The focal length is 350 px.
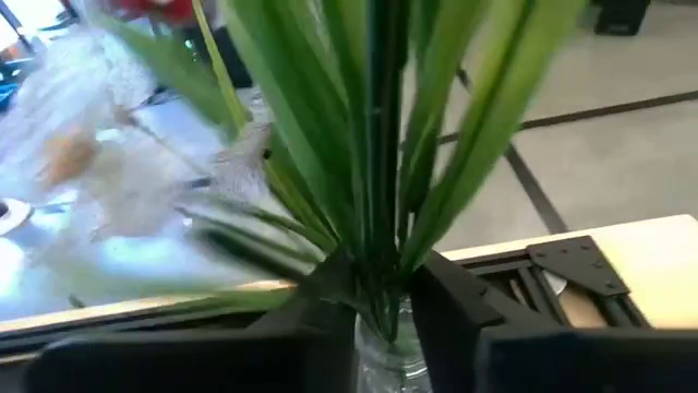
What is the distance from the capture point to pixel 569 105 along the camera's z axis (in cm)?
189.6

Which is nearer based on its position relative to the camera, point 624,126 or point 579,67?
point 624,126

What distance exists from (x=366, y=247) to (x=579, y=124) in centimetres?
205.3

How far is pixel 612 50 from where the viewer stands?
7.263 ft

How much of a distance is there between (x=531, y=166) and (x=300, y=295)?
1753mm

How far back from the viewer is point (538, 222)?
1.39 meters

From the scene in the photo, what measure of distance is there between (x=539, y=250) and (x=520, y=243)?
0.065 ft

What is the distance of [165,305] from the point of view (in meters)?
0.37

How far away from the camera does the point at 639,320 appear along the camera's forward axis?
0.28 meters

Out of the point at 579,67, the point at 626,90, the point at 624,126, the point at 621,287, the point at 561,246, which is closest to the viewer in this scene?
the point at 621,287

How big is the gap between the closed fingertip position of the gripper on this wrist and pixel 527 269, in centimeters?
26.1

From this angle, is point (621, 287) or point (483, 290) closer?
point (483, 290)

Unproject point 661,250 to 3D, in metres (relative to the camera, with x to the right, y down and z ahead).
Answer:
(0.273, 0.048, 0.315)

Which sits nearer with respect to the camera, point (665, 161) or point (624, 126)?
point (665, 161)

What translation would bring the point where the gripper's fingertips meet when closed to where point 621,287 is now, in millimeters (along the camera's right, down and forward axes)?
(208, 57, 182)

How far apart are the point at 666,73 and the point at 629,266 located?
92.22 inches

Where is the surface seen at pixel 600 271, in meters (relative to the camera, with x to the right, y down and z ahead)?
(0.210, 0.064, 0.304)

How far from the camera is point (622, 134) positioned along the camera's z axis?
1.67 m

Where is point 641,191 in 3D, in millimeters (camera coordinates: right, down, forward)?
(1148, -20, 1418)

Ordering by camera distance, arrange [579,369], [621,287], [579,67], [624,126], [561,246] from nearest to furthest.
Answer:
[579,369]
[621,287]
[561,246]
[624,126]
[579,67]

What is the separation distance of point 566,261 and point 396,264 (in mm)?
287

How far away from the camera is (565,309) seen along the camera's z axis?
29.3cm

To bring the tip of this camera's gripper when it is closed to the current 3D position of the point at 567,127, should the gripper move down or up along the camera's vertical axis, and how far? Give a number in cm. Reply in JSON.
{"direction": "up", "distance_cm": 36.8}

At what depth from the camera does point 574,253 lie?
32.0cm

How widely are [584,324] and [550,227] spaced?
1220mm

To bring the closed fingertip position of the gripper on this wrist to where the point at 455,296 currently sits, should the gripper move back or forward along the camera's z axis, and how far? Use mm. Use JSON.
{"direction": "back", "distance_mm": 37}

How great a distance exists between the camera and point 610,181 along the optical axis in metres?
1.48
